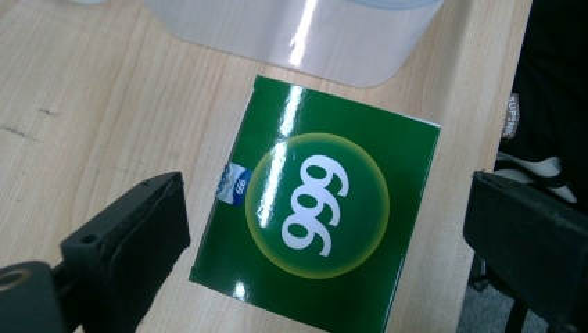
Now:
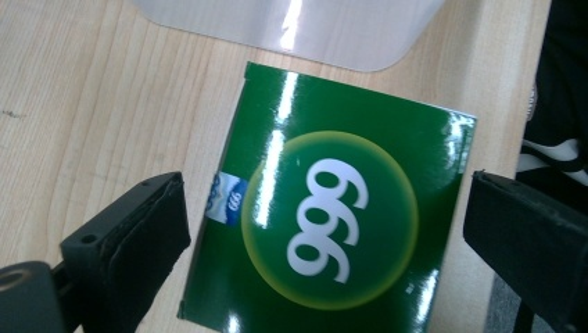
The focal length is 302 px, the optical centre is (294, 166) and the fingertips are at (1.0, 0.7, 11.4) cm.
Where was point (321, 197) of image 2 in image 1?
[310, 186]
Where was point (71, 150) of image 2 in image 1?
[97, 146]
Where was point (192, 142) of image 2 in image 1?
[204, 142]
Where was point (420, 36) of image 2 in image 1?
[409, 58]
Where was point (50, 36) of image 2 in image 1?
[86, 46]
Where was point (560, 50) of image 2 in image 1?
[540, 74]
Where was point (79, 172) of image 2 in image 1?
[103, 165]
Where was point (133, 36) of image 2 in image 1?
[158, 49]
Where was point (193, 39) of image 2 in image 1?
[210, 53]
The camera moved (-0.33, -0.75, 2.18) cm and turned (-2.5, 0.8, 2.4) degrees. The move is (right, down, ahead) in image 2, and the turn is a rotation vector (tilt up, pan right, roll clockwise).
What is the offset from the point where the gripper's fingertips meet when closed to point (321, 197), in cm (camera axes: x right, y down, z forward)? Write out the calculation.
Same point in image 1: (310, 186)
Lens distortion: small
With the camera's turn undone = (310, 186) rotated by (2.5, -0.8, -2.4) degrees = (306, 172)
Parallax in y = 172 - 197 = -25 px
Pixels from centre = 172 - 166 = 6 px
Depth = (focal length * move down - pixels from centre * move ahead) / parallax = (302 * (-0.75) - 6 * 2.18) / (-25) = (-226.5 - 13.08) / (-25) = -239.58 / (-25) = 9.6 cm
Right of the camera = (x - centre x) * depth / focal length = (321 - 294) * 9.6 / 302 = 0.9 cm
Down from the camera = (y - centre y) * depth / focal length = (197 - 166) * 9.6 / 302 = 1.0 cm
From the fingertips = (right, down, depth) - fingertips = (0.9, 1.0, 9.6) - (1.0, 0.7, 11.4) = (-0.1, 0.3, -1.8) cm
Between the fingers? yes
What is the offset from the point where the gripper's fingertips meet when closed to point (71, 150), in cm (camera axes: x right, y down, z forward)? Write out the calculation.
Same point in image 1: (97, 146)
Lens distortion: small
With the camera's turn undone = (97, 146) rotated by (2.5, -0.8, -2.4) degrees = (89, 141)
Parallax in x = 89 - 71 = 18 px
Pixels from centre = 89 - 294 = -205 px
Depth = (focal length * move right - pixels from centre * move ahead) / parallax = (302 * (-0.33) - (-205) * 2.18) / 18 = (-99.66 - (-446.9)) / 18 = 347.24 / 18 = 19.3 cm
Right of the camera ≈ -14.4 cm
Down from the camera ≈ -1.0 cm
From the fingertips = (right, down, depth) - fingertips = (-14.4, -1.0, 19.3) - (1.0, 0.7, 11.4) = (-15.4, -1.7, 7.9) cm
Between the fingers? no
